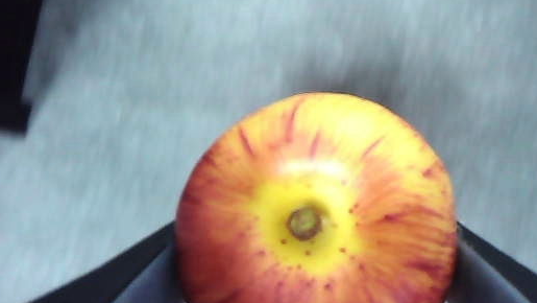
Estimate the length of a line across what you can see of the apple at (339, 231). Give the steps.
Physical size ≈ 6.2 cm
Opposite edges: (178, 249), (454, 219)
Size in pixels = √((454 - 178)² + (249 - 219)²) = 278 px
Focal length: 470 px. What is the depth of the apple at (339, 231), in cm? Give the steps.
Distance from the camera = focal length × physical size / size in pixels = 470 × 6.2 / 278 = 10.5 cm
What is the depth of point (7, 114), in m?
0.17
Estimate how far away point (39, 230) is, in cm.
17.9
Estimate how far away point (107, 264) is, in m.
0.10
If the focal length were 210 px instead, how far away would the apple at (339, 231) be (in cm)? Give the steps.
Distance from the camera = focal length × physical size / size in pixels = 210 × 6.2 / 278 = 4.7 cm
